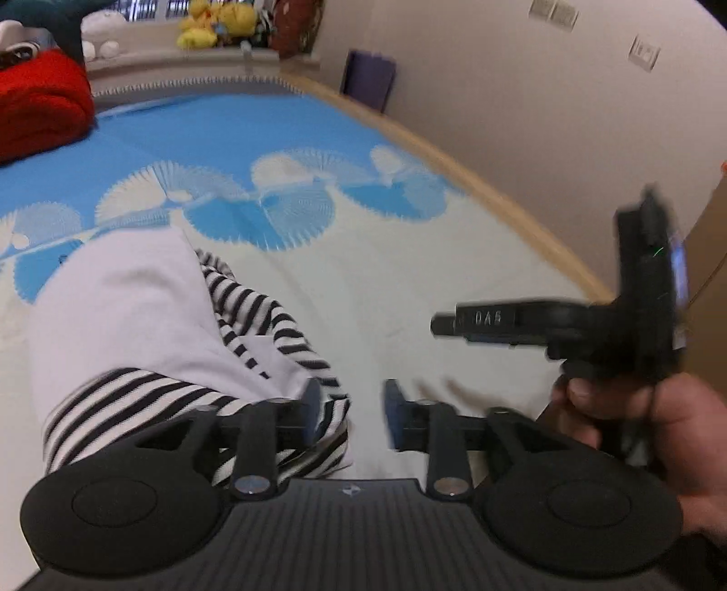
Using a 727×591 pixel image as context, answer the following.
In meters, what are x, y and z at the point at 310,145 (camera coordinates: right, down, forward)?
(-0.112, -0.392, 0.760)

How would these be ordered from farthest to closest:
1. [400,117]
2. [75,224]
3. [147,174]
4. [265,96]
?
[400,117] → [265,96] → [147,174] → [75,224]

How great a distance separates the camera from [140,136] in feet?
2.032

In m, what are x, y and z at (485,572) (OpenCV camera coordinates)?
(0.020, 0.041, 0.036)

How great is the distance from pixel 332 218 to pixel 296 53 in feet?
3.768

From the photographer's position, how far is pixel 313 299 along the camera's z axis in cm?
41.4

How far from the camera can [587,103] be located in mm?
711

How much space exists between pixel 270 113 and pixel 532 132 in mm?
841

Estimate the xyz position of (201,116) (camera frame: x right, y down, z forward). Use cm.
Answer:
(-43.3, -52.4, 76.2)

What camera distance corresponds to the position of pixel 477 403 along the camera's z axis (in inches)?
14.37

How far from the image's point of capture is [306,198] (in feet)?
1.889

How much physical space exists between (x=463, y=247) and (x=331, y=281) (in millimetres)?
293

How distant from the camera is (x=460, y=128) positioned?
108.2cm

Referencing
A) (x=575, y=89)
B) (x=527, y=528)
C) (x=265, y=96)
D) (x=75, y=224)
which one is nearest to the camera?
(x=527, y=528)

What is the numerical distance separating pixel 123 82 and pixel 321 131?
2.759 feet

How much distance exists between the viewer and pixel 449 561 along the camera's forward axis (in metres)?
0.040

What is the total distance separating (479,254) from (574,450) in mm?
583

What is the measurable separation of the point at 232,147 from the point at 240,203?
0.244m

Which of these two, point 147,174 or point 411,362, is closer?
point 411,362

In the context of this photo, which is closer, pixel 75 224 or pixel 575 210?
pixel 75 224

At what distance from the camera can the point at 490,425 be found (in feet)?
0.275

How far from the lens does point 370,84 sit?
1.168m

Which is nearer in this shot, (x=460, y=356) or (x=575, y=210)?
(x=460, y=356)
